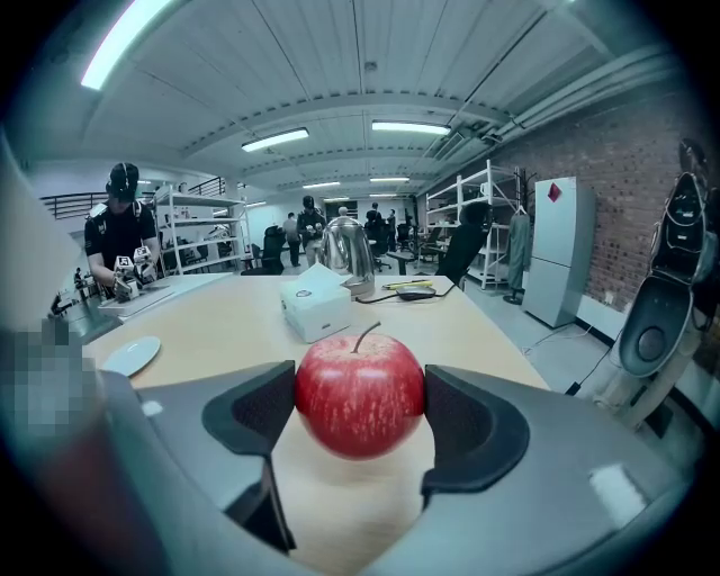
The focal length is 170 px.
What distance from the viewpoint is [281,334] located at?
288mm

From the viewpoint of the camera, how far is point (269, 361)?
0.220m

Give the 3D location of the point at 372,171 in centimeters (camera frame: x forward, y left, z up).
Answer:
(445.2, -34.4, 324.8)

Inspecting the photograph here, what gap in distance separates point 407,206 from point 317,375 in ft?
17.043

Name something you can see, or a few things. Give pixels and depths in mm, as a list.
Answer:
- round red stemmed apple (361, 387): 67 mm
- white rectangular box (315, 311): 259 mm
- pale wooden counter (224, 327): 303 mm

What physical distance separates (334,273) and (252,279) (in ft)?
1.756

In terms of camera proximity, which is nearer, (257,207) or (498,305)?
(498,305)

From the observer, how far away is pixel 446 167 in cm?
383.6

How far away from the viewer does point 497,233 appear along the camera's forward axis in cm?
220.6

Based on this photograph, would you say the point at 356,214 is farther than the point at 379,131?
Yes

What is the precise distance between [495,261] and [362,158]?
3.561 m

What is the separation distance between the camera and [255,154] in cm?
289.6

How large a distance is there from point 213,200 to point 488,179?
484.9 cm

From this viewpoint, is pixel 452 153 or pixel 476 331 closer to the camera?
pixel 476 331

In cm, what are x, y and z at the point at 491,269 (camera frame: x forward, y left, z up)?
(236.4, -210.0, 21.7)

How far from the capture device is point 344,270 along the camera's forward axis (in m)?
0.393

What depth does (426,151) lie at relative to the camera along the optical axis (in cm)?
298.1

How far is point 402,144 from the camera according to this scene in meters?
3.094
